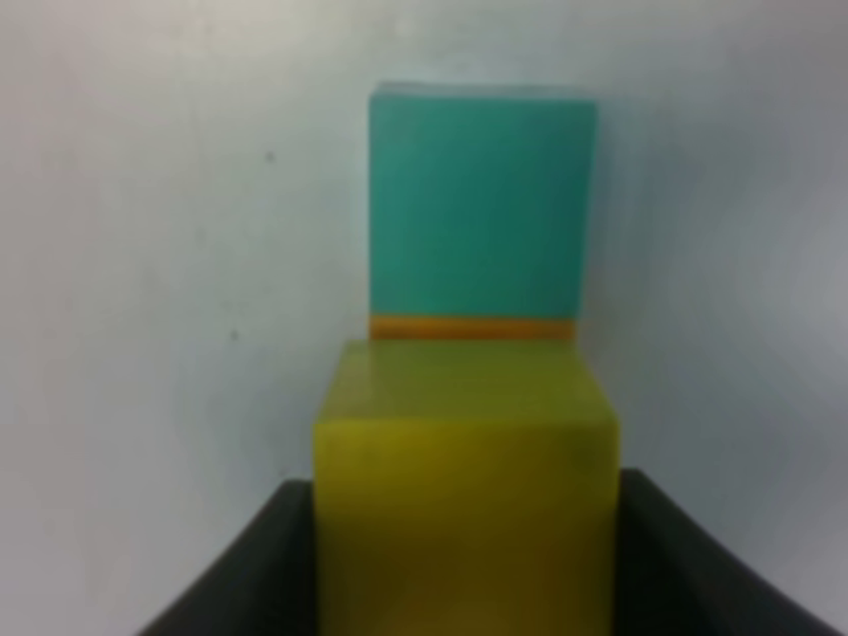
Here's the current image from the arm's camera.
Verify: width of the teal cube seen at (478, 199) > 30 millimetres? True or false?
True.
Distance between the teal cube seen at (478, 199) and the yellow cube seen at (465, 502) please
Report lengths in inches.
2.5 inches.
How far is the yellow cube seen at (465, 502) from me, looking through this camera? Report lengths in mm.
129 millimetres.
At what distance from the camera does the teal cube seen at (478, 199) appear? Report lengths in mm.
162 millimetres.
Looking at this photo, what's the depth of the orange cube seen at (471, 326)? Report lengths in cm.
17.0 centimetres.
